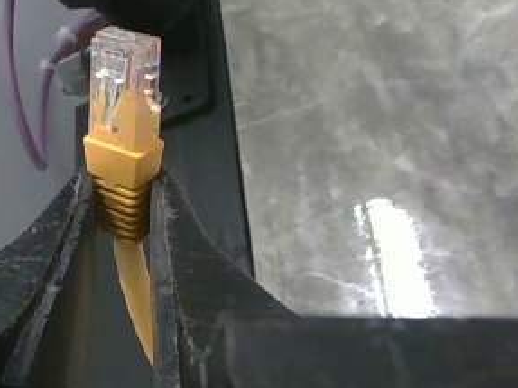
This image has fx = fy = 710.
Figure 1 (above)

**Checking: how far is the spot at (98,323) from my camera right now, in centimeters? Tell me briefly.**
Roughly 43.6 centimetres.

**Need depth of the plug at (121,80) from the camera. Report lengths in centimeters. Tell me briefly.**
About 13.2 centimetres.

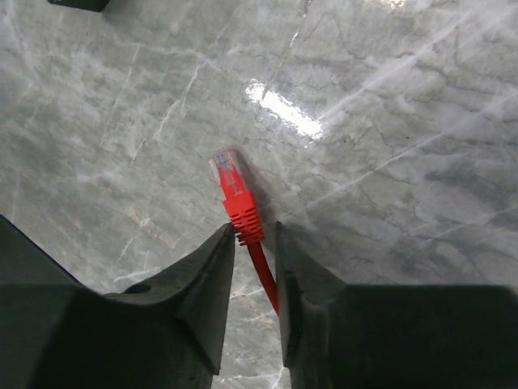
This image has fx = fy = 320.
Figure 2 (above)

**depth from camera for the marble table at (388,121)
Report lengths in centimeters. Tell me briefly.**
11.7 centimetres.

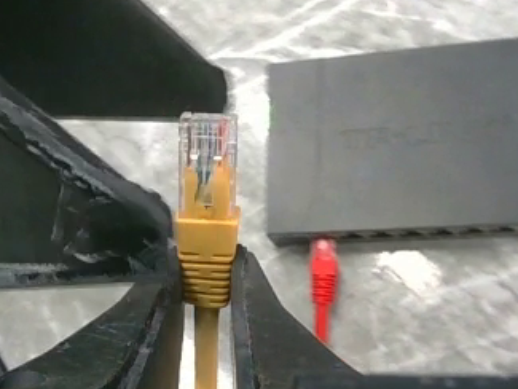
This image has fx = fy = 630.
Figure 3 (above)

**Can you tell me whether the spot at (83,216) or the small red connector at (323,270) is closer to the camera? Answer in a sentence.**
The closer one is the spot at (83,216).

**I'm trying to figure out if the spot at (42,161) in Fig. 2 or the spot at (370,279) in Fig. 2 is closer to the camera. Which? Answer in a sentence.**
That would be the spot at (370,279) in Fig. 2.

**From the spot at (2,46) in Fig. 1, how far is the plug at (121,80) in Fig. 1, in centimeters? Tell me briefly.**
54.3 centimetres

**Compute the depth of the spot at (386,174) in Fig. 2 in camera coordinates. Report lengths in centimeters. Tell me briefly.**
Maybe 12.4 centimetres.

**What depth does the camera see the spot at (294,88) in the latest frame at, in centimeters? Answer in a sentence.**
I'd say 34.4 centimetres.

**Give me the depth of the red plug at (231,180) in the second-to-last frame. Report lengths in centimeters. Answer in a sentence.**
The camera is 14.2 centimetres from the red plug at (231,180) in the second-to-last frame.

